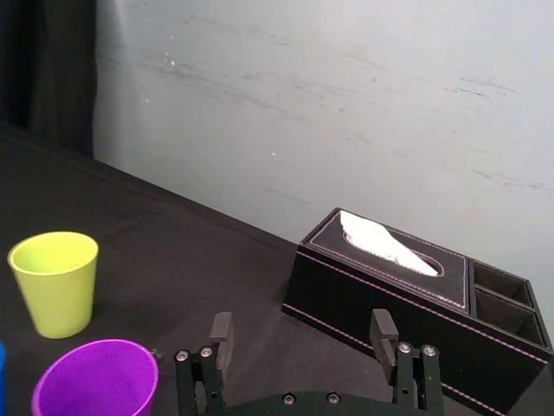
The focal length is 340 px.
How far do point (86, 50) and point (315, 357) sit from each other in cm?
84.7

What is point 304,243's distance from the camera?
0.358 metres

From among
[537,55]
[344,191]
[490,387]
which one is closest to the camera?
[490,387]

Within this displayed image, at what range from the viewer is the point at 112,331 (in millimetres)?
329

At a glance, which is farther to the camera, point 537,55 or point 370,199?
point 370,199

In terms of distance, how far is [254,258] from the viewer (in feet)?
1.583

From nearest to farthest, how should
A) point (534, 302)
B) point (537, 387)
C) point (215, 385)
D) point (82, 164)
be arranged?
point (215, 385)
point (534, 302)
point (537, 387)
point (82, 164)

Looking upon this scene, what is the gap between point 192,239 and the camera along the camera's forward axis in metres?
0.495

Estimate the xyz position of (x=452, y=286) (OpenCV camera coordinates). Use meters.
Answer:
(0.172, 0.073, 0.338)

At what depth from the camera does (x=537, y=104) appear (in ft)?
1.795

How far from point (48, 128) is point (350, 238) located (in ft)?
2.941

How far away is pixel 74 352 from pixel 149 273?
20.2 cm

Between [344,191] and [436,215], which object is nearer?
[436,215]

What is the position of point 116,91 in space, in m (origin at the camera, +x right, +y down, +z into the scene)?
(-0.462, -0.344, 0.954)

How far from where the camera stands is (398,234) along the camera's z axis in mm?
416

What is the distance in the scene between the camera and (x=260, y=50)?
0.730 meters

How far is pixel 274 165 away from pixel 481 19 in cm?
46.8

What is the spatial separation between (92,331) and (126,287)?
0.222ft

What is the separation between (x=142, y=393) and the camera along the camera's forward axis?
0.768 ft

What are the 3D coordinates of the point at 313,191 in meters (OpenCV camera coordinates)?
(0.076, -0.049, 0.776)

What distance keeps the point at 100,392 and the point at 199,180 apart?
0.723m

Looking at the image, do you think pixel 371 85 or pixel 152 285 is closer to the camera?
pixel 152 285

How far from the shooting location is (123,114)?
97.0 centimetres
